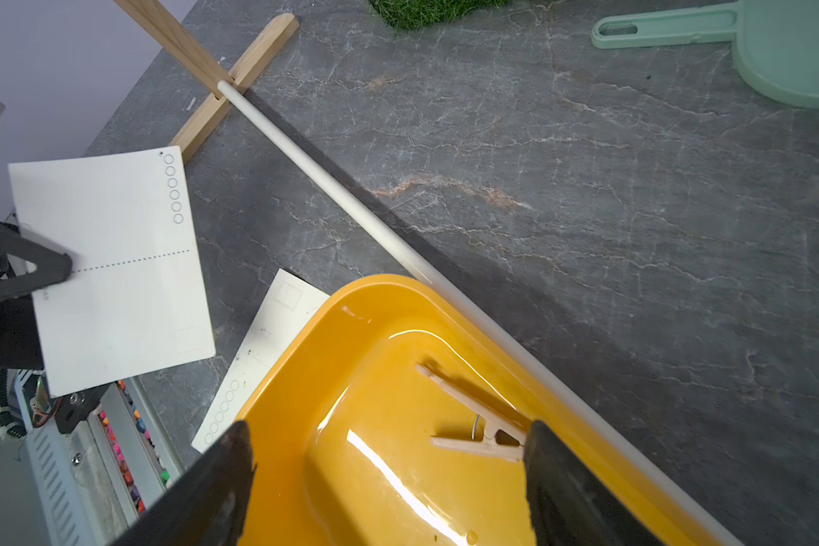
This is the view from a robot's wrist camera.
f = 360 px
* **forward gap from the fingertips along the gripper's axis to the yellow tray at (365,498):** 6.7 centimeters
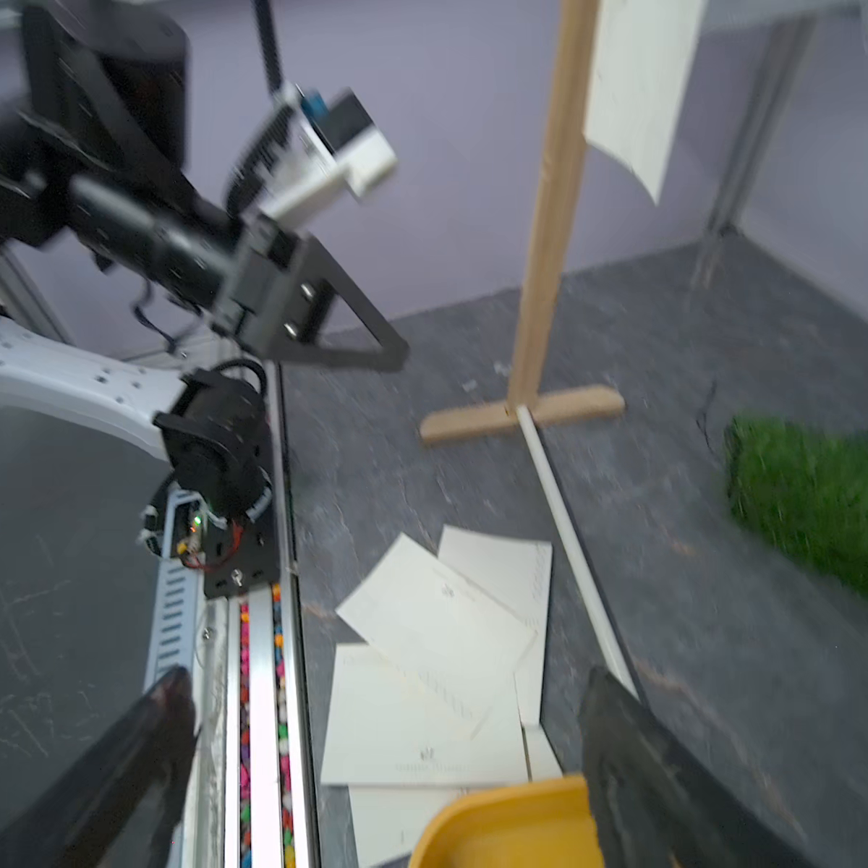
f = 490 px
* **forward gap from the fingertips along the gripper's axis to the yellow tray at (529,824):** 10.7 centimeters
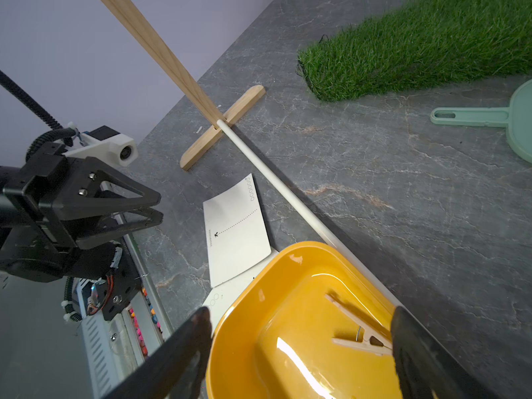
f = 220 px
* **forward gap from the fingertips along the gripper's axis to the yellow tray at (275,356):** 8.2 centimeters
